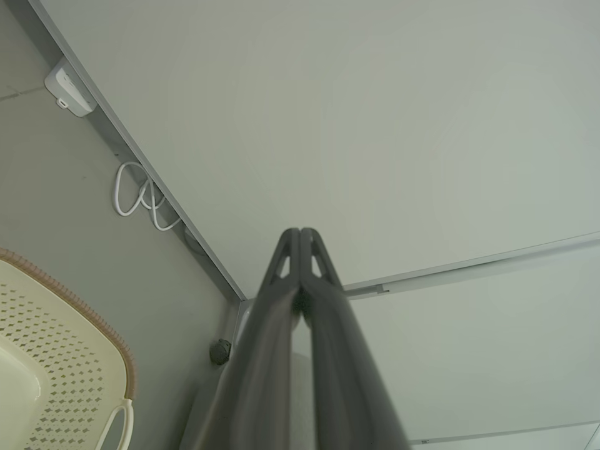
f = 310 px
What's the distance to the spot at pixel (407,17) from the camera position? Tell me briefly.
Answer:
19.2 inches from the camera.
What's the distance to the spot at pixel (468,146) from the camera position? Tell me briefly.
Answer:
24.3 inches.
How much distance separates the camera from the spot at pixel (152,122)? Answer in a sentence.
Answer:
It's about 24.9 inches away.
